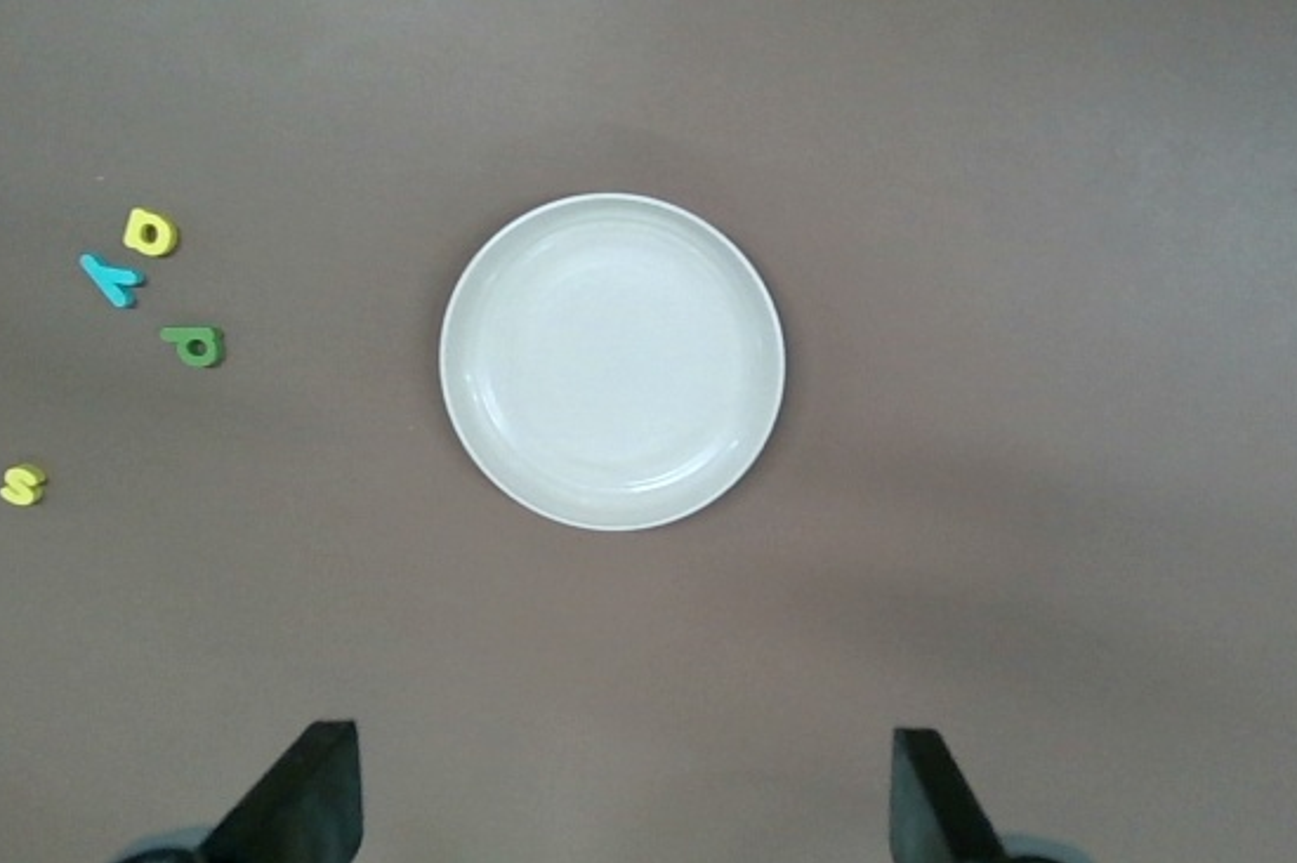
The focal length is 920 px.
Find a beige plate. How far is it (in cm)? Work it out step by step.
Pixel: (611, 364)
Edge pixels: (439, 361), (786, 361)
Apparent size = 786 - 439 = 347 px
Real size ≈ 20.1 cm
Distance = focal length × real size / apparent size = 920 × 20.1 / 347 = 53.3 cm
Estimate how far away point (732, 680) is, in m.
0.600
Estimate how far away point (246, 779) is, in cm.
62.5
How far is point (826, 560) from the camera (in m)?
0.580
